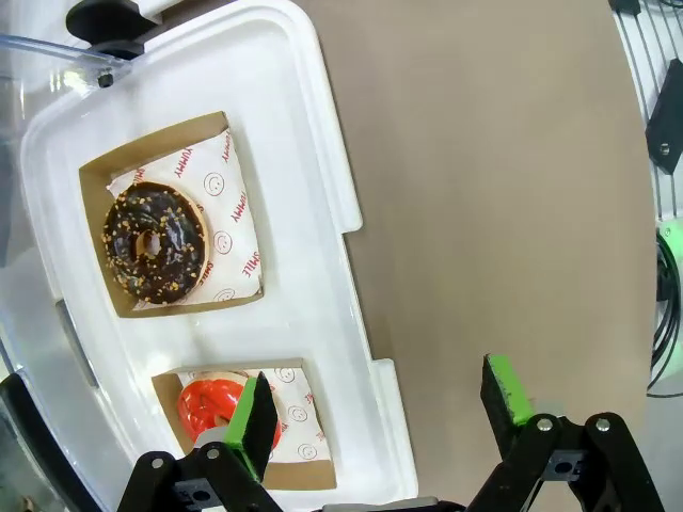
more remote of the point at <327, 424> and the point at <223, 91>	point at <327, 424>
measured depth of the red donut seen at <220, 411> (centimeters)	28.7
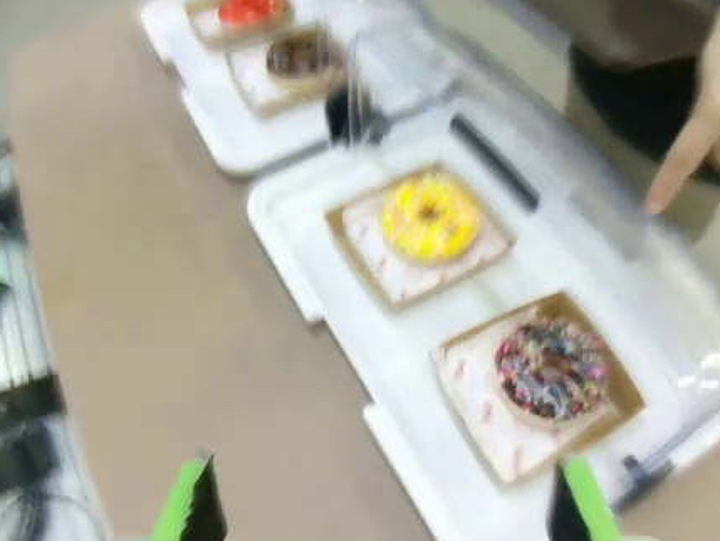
more remote of the point at <511, 29> and the sprinkled donut seen at <547, 365>	point at <511, 29>
measured depth of the point at <328, 52> (centimeters)	74.9
